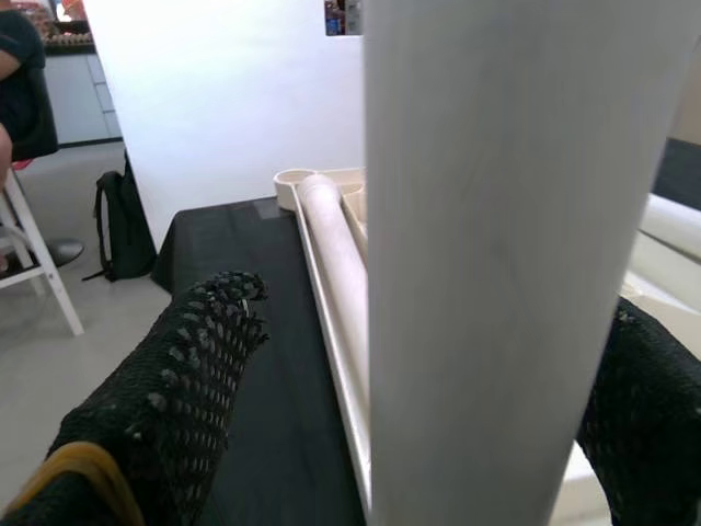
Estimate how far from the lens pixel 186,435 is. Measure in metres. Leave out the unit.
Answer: 0.062
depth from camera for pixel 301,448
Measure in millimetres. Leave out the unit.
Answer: 218
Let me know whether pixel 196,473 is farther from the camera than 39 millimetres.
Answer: yes
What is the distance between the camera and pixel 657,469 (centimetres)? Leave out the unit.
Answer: 6.1
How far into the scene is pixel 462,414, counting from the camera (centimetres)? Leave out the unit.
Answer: 6.4
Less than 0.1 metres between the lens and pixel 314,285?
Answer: no
